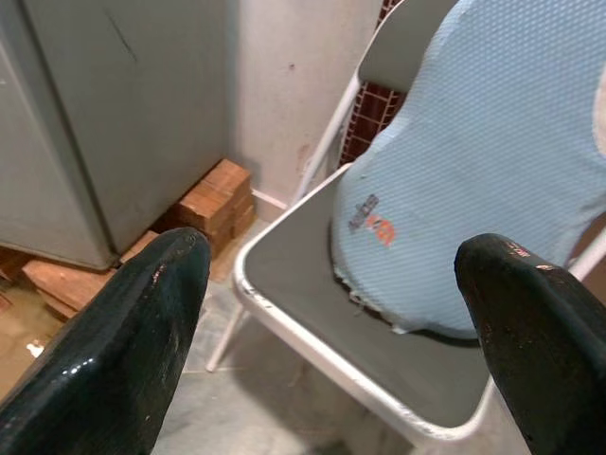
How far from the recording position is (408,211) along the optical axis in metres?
0.499

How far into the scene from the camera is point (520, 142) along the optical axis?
0.451 m

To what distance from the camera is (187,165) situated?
0.830 meters

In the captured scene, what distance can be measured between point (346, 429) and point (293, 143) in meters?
0.665

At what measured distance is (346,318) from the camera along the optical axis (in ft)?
1.657

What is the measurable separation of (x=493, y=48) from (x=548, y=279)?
1.574 feet

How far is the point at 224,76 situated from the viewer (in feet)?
2.713

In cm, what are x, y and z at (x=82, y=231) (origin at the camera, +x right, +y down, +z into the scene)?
(-37.5, 2.0, 66.1)

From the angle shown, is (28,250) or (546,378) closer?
(546,378)

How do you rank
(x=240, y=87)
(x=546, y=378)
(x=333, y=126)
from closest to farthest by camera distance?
1. (x=546, y=378)
2. (x=333, y=126)
3. (x=240, y=87)

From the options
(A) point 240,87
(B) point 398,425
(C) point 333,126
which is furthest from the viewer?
(A) point 240,87

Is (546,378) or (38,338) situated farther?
(38,338)

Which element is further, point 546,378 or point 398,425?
point 398,425

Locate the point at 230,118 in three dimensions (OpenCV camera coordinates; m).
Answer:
(-0.170, -0.241, 0.920)

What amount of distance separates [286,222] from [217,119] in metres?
0.389

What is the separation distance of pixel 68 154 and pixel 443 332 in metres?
0.579

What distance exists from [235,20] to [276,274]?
548 mm

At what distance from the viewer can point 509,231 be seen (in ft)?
1.508

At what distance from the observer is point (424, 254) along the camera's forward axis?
489 mm

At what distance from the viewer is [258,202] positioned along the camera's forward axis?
3.630 ft

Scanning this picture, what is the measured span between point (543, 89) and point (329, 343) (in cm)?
38.9

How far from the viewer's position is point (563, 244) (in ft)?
1.503

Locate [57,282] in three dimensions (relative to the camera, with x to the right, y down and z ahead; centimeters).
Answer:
(-48.0, 12.1, 75.6)
